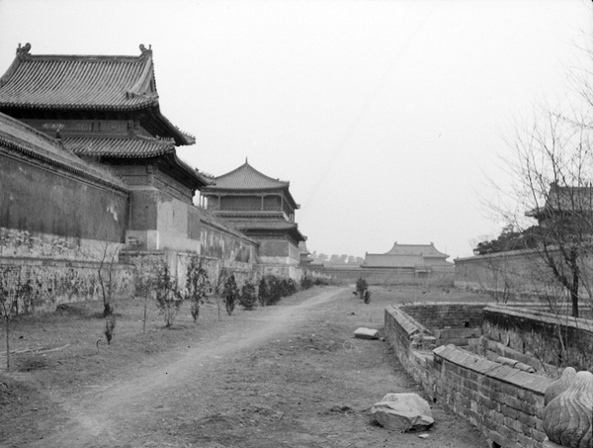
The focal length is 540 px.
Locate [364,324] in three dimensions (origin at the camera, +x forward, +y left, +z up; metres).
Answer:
(14.32, -1.79, -2.66)

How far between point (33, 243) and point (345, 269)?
4754 centimetres

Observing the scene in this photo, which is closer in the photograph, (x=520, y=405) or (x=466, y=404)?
(x=520, y=405)

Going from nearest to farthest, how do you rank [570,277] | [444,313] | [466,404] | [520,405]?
[520,405], [466,404], [570,277], [444,313]

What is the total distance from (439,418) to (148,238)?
1383cm

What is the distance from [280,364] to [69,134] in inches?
552

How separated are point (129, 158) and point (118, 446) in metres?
14.5

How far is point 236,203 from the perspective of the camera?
40.1 meters

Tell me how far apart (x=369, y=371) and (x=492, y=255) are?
74.5 ft

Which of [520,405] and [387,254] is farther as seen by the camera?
[387,254]

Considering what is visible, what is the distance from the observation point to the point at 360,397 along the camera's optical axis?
6.47 metres

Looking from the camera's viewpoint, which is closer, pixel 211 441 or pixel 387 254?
pixel 211 441

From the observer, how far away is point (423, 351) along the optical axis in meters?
7.30

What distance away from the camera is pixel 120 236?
1719cm

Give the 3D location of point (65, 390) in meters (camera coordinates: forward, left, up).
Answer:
(6.11, 2.60, -1.87)

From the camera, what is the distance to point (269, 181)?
4034 centimetres

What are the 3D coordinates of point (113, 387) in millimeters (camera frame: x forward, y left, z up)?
(6363, 2151, -1913)

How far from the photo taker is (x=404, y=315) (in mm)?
10422

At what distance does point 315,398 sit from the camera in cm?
631

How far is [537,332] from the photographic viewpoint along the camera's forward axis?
32.8 feet

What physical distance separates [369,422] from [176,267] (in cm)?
1331

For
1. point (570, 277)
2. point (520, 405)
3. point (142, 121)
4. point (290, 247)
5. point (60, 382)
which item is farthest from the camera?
point (290, 247)

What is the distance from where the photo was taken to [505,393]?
447cm
